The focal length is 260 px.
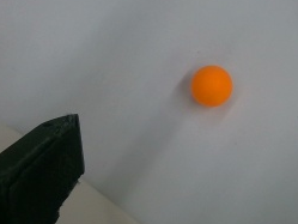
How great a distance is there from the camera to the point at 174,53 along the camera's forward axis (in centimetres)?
28.8

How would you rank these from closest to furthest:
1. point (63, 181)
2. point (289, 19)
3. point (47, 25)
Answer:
point (63, 181), point (289, 19), point (47, 25)

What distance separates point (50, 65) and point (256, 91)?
8.94 inches

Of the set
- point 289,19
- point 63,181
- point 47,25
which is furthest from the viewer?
point 47,25

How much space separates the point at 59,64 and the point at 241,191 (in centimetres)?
23.6

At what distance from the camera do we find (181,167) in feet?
0.860

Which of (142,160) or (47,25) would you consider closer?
(142,160)

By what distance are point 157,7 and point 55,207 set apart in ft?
0.890

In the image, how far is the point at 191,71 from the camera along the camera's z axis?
281 millimetres

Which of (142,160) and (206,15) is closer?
(142,160)

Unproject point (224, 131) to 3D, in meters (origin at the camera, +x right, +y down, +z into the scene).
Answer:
(0.079, 0.020, 0.263)

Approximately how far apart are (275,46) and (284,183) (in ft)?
0.492

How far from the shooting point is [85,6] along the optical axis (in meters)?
0.312

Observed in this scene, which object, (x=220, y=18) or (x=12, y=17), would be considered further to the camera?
(x=12, y=17)

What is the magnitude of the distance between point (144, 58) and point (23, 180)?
9.43 inches

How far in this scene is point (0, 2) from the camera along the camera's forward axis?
32.5 centimetres

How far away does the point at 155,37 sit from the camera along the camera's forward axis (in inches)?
11.58

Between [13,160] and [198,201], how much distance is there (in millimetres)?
218

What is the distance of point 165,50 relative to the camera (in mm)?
289

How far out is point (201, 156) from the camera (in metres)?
0.262

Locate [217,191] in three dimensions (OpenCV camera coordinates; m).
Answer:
(0.068, 0.079, 0.253)

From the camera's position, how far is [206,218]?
250 mm

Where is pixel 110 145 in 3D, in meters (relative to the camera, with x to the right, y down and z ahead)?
(-0.038, 0.034, 0.275)
